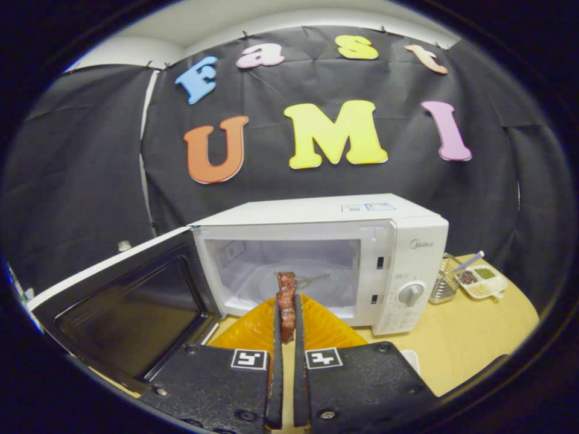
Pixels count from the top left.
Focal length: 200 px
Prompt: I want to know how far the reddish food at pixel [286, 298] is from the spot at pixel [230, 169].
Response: 684 millimeters.

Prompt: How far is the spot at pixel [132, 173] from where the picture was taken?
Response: 691 millimeters.

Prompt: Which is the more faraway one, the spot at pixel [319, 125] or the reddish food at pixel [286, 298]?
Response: The spot at pixel [319, 125].

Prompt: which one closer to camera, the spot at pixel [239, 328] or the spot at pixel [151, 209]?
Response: The spot at pixel [239, 328].

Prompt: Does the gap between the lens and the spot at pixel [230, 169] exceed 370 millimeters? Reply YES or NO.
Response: YES.

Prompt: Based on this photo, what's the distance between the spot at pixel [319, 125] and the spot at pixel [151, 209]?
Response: 893 millimeters.

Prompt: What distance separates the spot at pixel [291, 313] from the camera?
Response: 117 millimeters.

